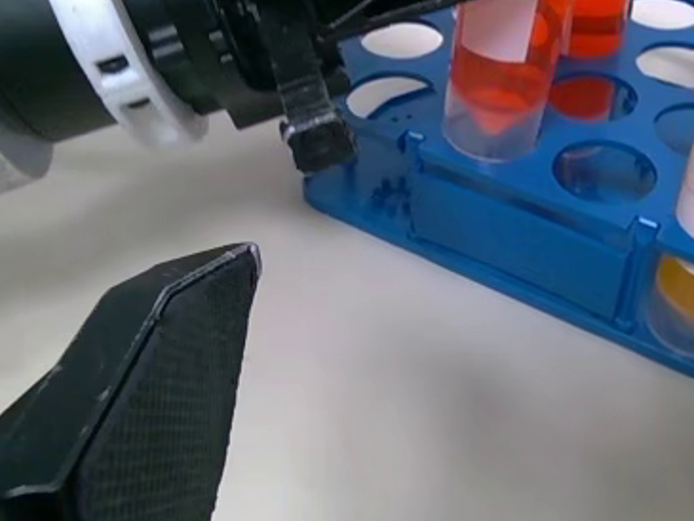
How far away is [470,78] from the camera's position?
0.193 metres

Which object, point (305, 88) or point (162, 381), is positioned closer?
point (162, 381)

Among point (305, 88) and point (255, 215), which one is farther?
point (255, 215)

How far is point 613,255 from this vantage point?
0.194 meters

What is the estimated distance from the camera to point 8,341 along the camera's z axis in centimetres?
23.1

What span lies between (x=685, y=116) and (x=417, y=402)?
120 mm

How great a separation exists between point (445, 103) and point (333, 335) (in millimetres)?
75

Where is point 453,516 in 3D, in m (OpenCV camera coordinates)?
(0.025, 0.060, 0.179)

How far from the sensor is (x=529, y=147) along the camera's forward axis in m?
0.207

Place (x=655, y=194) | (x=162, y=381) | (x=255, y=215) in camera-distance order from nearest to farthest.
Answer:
(x=162, y=381), (x=655, y=194), (x=255, y=215)

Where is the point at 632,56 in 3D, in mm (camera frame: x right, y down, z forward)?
(95, -68, 238)

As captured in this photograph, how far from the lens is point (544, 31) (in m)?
0.179

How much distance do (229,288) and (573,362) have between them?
0.462 feet

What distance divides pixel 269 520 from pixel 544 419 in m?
0.074

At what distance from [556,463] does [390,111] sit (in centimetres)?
11.3

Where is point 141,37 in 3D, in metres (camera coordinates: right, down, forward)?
(-0.037, -0.041, 0.140)

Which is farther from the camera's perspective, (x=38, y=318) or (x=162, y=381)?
(x=38, y=318)

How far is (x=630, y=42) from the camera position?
24.4 centimetres

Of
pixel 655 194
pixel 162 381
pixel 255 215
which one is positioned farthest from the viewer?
pixel 255 215

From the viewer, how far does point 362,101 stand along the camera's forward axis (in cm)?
25.6

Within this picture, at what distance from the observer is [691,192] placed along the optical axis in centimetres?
17.4

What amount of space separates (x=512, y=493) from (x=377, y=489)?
0.033 meters

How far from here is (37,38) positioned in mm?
143
